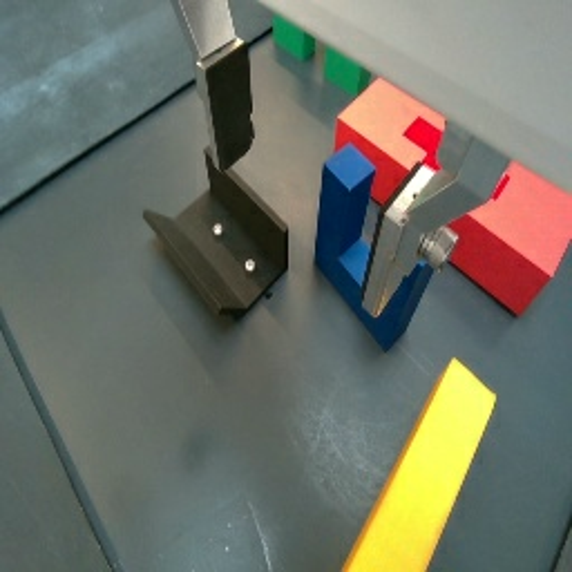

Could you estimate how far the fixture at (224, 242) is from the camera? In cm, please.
36.6 centimeters
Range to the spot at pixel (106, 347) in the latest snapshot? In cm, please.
32.2 centimeters
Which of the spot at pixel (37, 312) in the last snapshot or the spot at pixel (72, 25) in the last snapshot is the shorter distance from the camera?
the spot at pixel (37, 312) in the last snapshot
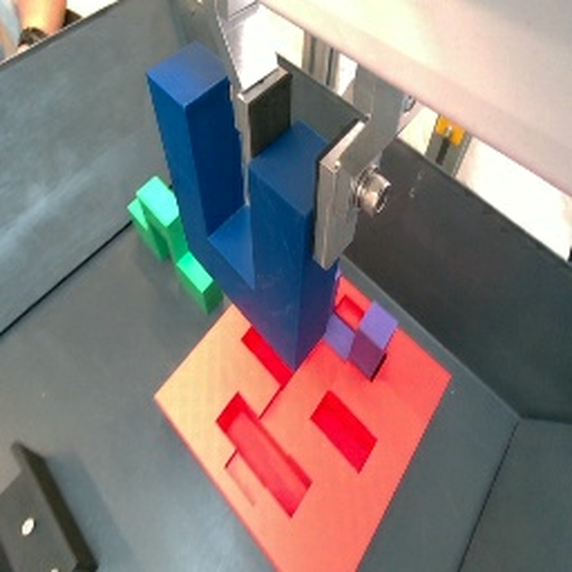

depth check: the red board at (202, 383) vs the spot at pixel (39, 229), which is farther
the spot at pixel (39, 229)
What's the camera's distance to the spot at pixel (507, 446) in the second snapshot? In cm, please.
40.7 centimeters
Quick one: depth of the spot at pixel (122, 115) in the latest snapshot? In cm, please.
52.3 centimeters
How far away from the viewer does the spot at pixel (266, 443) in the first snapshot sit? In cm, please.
28.6 centimeters
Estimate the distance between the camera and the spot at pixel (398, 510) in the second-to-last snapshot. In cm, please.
23.0 centimeters
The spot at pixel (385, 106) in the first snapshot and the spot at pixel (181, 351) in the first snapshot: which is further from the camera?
the spot at pixel (385, 106) in the first snapshot
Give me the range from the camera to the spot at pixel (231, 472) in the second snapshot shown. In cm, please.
34.8 centimeters
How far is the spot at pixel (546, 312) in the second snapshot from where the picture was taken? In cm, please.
34.2 centimeters
